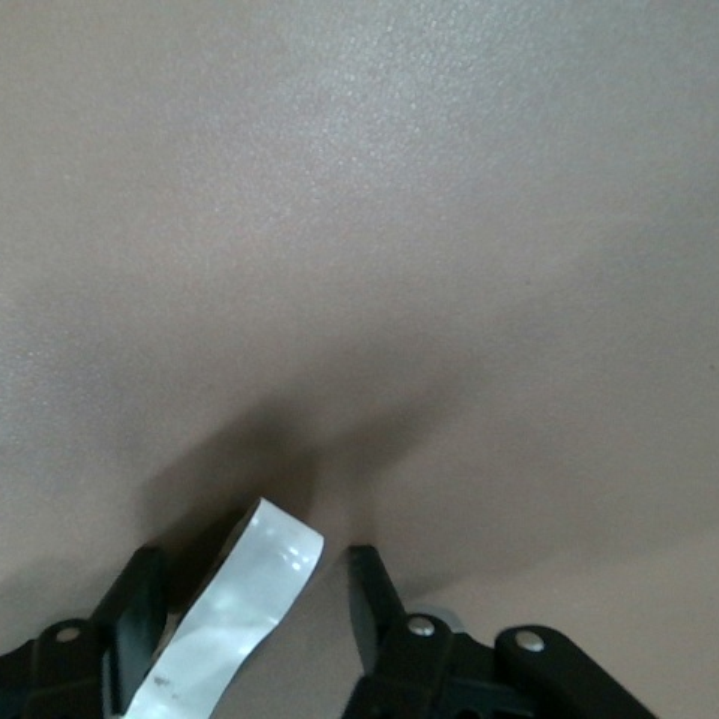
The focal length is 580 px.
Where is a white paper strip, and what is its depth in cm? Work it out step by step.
Pixel: (268, 565)
Edges: (192, 606), (254, 646)
Size in pixels = sqrt((254 - 192)**2 + (646 - 606)**2) = 74 px
True size ~ 1.7 cm
Depth = focal length * true size / size in pixels = 580 * 1.7 / 74 = 13.3 cm
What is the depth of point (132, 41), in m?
0.125
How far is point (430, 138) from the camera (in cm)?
12.9
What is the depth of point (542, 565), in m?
0.150
